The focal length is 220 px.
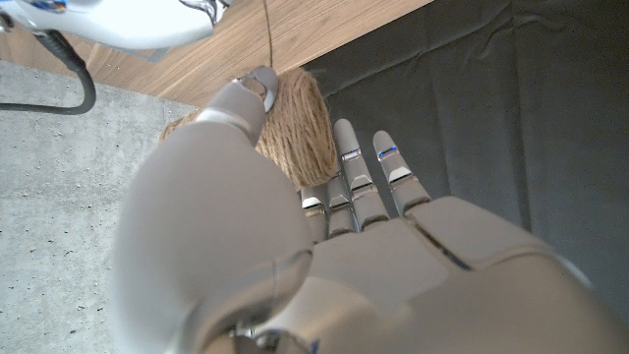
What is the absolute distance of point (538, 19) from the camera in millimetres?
296

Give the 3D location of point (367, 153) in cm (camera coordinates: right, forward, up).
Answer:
(12.0, 45.9, 5.6)

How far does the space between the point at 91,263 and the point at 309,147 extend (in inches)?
29.84

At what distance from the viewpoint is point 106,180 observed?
1.985ft

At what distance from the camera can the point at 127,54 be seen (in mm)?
481

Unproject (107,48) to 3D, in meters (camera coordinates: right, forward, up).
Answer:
(-0.423, 0.457, 0.258)

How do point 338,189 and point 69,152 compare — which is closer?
point 338,189

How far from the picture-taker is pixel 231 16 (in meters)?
0.388

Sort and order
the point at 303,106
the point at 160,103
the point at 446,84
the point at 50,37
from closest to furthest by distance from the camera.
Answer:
the point at 303,106 < the point at 50,37 < the point at 446,84 < the point at 160,103

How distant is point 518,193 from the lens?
309 millimetres

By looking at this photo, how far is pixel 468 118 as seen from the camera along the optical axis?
343 mm

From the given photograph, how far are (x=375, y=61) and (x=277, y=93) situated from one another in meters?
0.394

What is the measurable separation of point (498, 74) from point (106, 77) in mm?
848

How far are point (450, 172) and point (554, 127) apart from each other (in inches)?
4.96

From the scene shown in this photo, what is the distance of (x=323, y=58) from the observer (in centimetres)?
52.1

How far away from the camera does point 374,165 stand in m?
0.448

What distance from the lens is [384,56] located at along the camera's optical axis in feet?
1.396

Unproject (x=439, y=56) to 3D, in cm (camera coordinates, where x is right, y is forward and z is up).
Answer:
(21.8, 36.6, 19.4)

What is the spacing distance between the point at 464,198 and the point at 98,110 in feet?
2.914

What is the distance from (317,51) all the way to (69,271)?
77.8 centimetres

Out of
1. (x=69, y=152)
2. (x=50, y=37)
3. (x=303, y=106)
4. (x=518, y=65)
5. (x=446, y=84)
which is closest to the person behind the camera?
(x=303, y=106)

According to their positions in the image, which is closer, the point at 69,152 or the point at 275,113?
the point at 275,113

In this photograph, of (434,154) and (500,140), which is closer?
(500,140)
